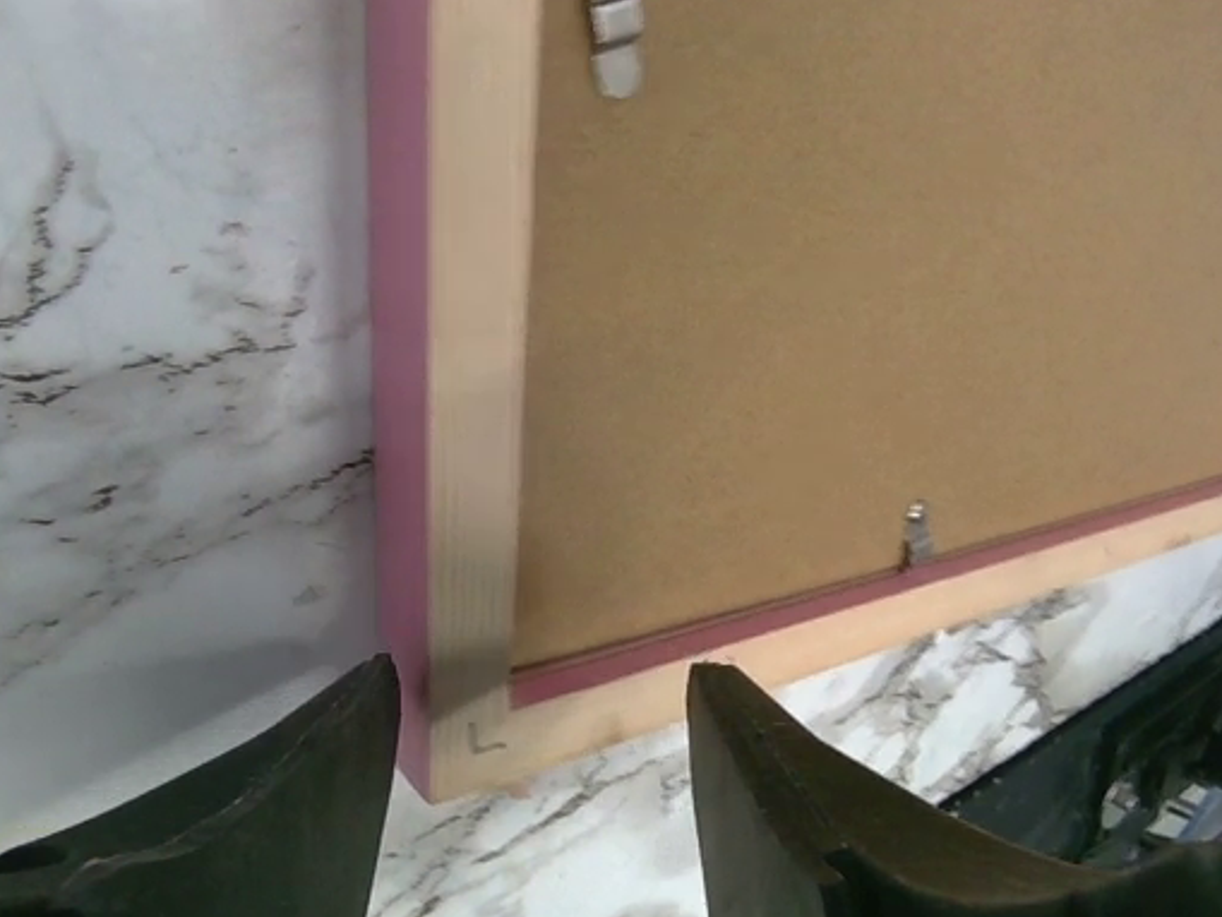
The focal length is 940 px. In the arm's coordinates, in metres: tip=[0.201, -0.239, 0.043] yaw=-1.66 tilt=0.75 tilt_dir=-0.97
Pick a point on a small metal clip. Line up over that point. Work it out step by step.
Small metal clip: pixel (618, 56)
Going straight down, the gripper lands at: (513, 661)
Offset right in the picture ~ 0.026 m
Offset up in the picture ~ 0.091 m
Picture right, in the arm's axes = (cos(yaw), sin(yaw)) = (cos(-1.66), sin(-1.66)) = (-0.089, -0.996)
Picture up, in the arm's axes = (-sin(yaw), cos(yaw)) = (0.996, -0.089)
Move = offset right * picture right + offset up * picture up = 0.026 * (-0.089, -0.996) + 0.091 * (0.996, -0.089) = (0.088, -0.034) m
New position = tip + move = (0.201, -0.239) + (0.088, -0.034) = (0.289, -0.273) m
Length of the move = sqrt(0.088**2 + (-0.034)**2) = 0.094 m
Lined up before moving (within 0.02 m)? 0.094 >= 0.02, so no
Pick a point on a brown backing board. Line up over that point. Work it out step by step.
Brown backing board: pixel (963, 248)
Going straight down, the gripper lands at: (513, 661)
Offset right in the picture ~ 0.118 m
Offset up in the picture ~ 0.059 m
Picture right, in the arm's axes = (cos(yaw), sin(yaw)) = (cos(-1.66), sin(-1.66)) = (-0.089, -0.996)
Picture up, in the arm's axes = (-sin(yaw), cos(yaw)) = (0.996, -0.089)
Move = offset right * picture right + offset up * picture up = 0.118 * (-0.089, -0.996) + 0.059 * (0.996, -0.089) = (0.048, -0.123) m
New position = tip + move = (0.201, -0.239) + (0.048, -0.123) = (0.249, -0.362) m
Length of the move = sqrt(0.048**2 + (-0.123)**2) = 0.132 m
Lined up before moving (within 0.02 m)? 0.132 >= 0.02, so no
